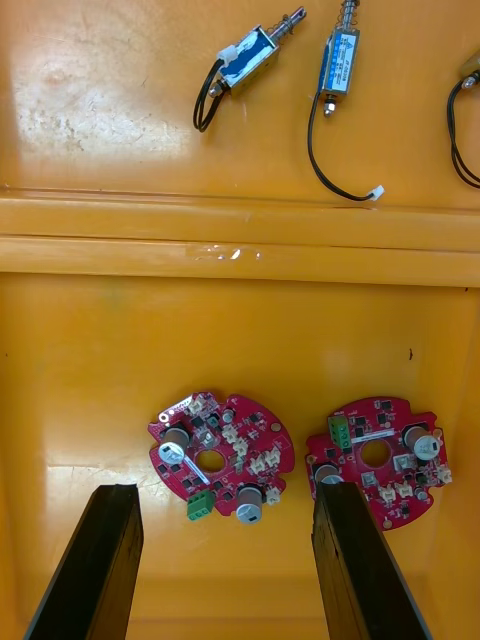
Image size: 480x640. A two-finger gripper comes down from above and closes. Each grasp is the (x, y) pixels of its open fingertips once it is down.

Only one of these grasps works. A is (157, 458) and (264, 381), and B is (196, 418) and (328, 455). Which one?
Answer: A

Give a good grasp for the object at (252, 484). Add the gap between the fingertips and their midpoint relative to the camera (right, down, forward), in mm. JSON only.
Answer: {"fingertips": [[236, 377], [288, 491]], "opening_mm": 90, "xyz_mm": [22, 81, 252]}

